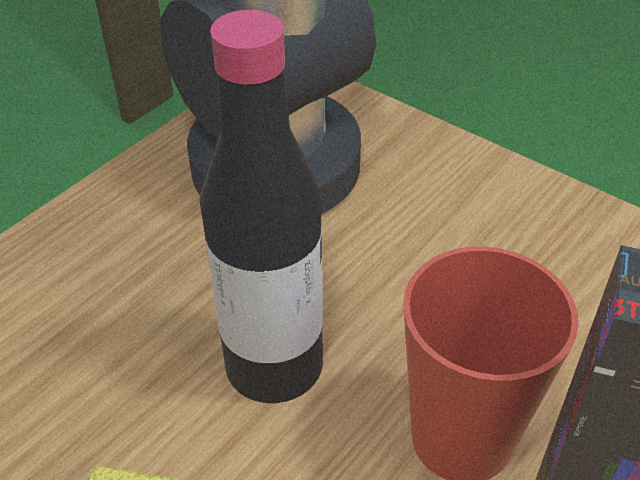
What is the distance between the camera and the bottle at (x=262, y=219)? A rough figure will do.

38 centimetres.

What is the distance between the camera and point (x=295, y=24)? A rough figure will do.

50 centimetres.

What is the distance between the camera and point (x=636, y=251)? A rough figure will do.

31 centimetres.

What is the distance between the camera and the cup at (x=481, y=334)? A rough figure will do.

45 centimetres.

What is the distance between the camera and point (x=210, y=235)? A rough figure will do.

40 centimetres.

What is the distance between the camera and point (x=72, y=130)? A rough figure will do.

218 centimetres.

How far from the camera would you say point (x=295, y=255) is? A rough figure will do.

40 centimetres.

